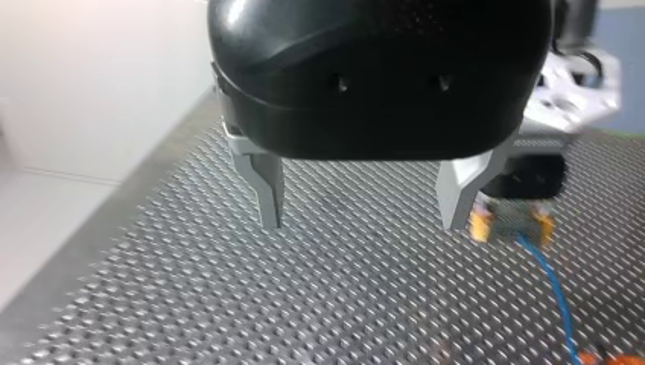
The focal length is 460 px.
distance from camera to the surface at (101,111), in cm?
152.2 centimetres
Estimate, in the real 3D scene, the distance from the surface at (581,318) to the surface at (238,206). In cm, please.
39.5 centimetres
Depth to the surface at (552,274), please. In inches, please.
19.8 inches
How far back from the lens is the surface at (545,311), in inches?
18.2 inches
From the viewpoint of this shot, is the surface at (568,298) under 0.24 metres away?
no
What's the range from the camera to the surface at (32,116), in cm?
158.3 centimetres
